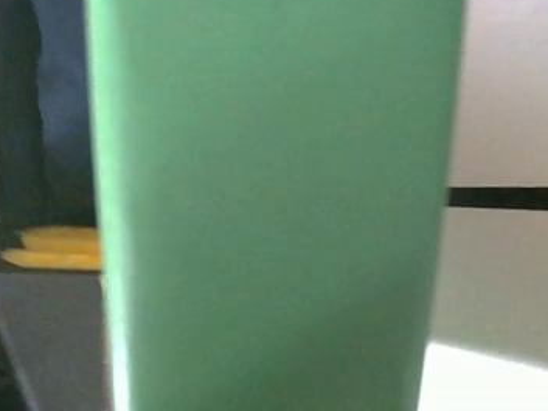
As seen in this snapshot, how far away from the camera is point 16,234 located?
205mm

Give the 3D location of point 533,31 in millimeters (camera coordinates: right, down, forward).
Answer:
(43, -29, 103)

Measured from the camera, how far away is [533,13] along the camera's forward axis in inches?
4.04

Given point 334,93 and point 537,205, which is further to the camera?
point 537,205

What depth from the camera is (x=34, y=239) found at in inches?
7.88

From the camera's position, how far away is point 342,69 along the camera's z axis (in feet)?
0.156

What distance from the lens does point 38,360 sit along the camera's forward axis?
0.557 feet

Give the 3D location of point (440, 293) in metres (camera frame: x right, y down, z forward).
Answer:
(0.033, 0.018, 0.126)

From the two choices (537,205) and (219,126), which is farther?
(537,205)

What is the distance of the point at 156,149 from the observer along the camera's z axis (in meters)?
0.048

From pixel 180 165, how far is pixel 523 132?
7.7 cm

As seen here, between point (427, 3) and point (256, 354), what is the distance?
32 mm

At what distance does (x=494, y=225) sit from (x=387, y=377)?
0.067m

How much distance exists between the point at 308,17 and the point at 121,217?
0.070ft

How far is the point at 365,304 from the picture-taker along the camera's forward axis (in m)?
0.053

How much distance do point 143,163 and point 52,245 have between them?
0.161m

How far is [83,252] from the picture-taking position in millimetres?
192

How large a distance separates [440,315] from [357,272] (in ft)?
0.265

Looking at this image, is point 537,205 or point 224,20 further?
point 537,205

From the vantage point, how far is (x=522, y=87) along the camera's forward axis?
10.6 centimetres

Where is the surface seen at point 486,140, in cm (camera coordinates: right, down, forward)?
(3.8, -1.2, 11.3)
